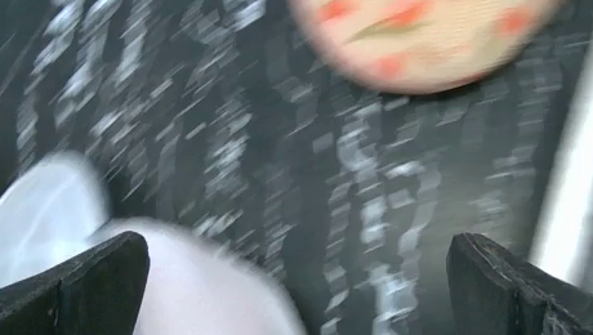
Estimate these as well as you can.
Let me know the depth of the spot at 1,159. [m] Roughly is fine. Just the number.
0.49
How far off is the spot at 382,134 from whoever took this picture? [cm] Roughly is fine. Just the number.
39
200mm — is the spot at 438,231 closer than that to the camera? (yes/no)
no
